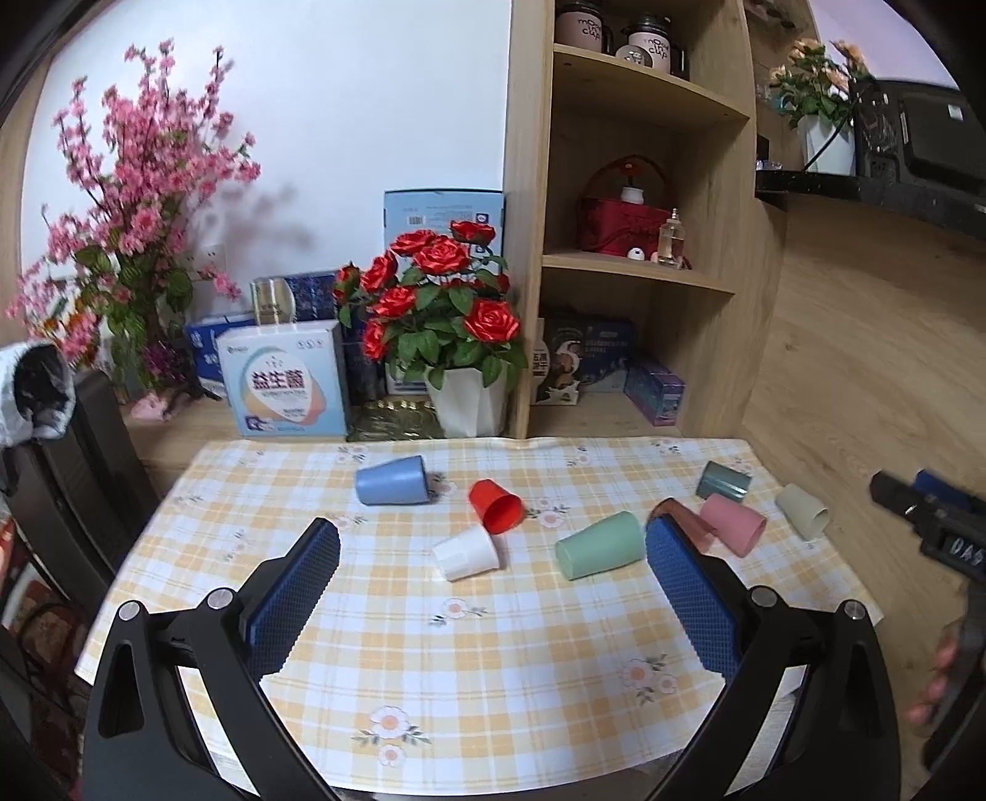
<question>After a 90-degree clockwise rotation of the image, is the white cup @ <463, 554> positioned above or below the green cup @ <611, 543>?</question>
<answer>above</answer>
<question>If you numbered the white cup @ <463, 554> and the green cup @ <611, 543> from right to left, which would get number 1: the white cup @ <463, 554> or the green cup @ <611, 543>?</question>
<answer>the green cup</answer>
